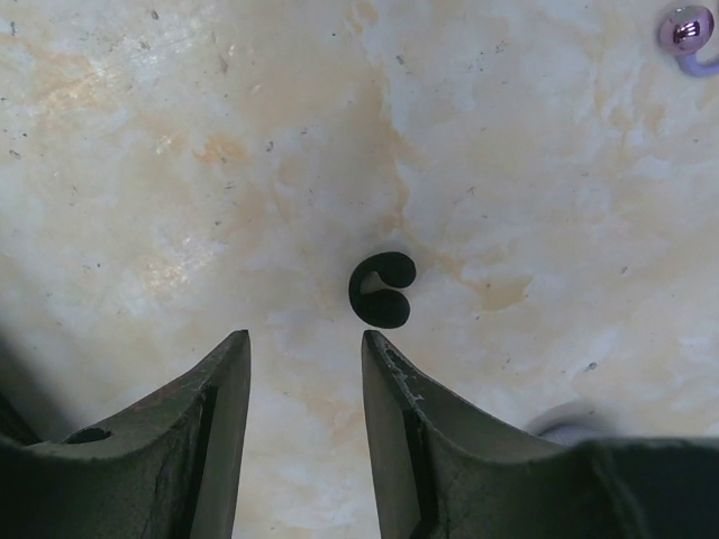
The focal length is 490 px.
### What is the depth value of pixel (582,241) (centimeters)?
roughly 18.3 cm

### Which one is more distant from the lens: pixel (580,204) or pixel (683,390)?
pixel (683,390)

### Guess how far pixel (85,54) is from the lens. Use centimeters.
roughly 13.2 cm

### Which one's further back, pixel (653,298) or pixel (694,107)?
pixel (653,298)

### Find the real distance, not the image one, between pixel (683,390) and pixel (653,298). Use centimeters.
roughly 5.6 cm

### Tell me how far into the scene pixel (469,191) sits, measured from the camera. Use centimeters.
roughly 16.8 cm

